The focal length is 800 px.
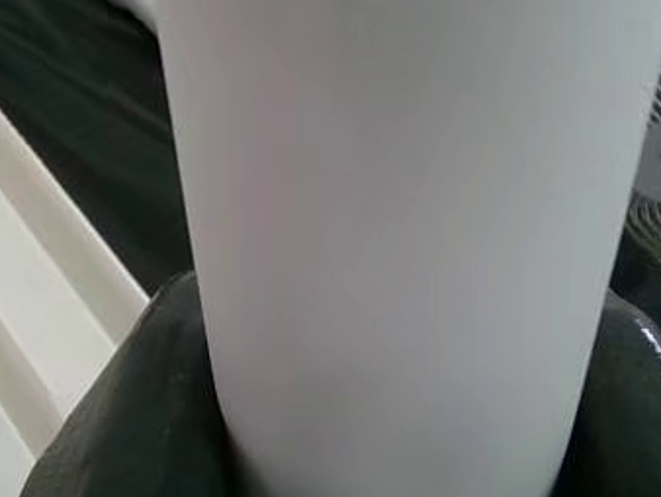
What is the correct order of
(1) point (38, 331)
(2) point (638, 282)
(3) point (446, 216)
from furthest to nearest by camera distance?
(2) point (638, 282)
(1) point (38, 331)
(3) point (446, 216)

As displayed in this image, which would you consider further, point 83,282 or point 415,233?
point 83,282

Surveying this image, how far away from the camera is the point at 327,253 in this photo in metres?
0.053

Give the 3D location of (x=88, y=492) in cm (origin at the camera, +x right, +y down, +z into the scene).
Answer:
(-1.8, 1.8, 5.7)

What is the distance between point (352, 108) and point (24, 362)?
233mm

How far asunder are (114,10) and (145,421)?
0.461 meters

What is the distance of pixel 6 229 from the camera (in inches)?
12.08

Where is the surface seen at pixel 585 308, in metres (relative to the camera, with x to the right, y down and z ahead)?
(0.018, 0.004, 0.058)

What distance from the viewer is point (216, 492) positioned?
0.205ft

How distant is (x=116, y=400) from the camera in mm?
65

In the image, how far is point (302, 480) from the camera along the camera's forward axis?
6.2cm

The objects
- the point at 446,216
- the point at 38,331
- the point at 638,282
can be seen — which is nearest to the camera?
the point at 446,216

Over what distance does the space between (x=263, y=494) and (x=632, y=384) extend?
0.032m

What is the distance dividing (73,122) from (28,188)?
6.6cm

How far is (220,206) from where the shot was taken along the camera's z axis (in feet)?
0.183

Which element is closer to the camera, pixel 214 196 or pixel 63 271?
pixel 214 196

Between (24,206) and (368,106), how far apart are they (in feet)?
0.970

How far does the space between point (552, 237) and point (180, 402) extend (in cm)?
3.2

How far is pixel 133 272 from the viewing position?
0.309 metres

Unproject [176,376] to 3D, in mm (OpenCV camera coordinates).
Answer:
(-13, 11, 66)

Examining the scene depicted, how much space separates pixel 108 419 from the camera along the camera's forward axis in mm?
63

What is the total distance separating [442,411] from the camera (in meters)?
0.056

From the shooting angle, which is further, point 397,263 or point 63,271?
point 63,271
